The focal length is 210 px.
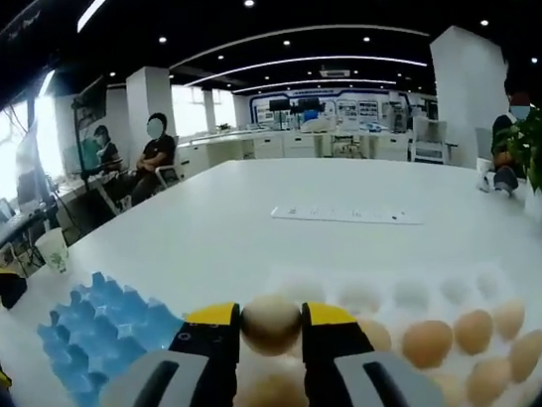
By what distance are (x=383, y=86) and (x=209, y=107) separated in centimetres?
577.4

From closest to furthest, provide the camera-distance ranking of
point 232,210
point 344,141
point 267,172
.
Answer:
point 232,210 < point 267,172 < point 344,141

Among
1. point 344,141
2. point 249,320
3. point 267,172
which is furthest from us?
point 344,141

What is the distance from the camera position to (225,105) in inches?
249.56

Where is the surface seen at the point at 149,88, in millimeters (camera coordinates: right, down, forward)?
(-2514, -2391, 3344)

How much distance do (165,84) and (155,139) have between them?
282.3 cm

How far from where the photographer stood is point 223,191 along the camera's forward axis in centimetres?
60.9

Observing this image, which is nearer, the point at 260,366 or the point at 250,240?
the point at 260,366

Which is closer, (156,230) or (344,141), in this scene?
(156,230)

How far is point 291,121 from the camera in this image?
6.051 m

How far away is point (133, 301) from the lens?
175 mm

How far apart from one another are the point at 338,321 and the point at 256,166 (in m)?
0.825

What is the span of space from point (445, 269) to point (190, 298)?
34.4cm

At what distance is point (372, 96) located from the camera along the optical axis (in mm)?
5795

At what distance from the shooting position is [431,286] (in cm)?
15.2

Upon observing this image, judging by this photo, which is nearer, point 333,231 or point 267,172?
point 333,231

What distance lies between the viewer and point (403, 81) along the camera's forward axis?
507.0 centimetres

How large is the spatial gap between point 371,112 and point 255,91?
400.1 centimetres

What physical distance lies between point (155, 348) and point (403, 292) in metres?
0.228

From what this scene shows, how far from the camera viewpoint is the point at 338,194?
49.8 centimetres

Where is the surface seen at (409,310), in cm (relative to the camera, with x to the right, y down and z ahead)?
(12.1, 9.2, 13.6)

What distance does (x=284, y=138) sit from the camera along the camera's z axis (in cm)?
263.7

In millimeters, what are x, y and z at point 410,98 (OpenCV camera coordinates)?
(4681, -3547, 5267)
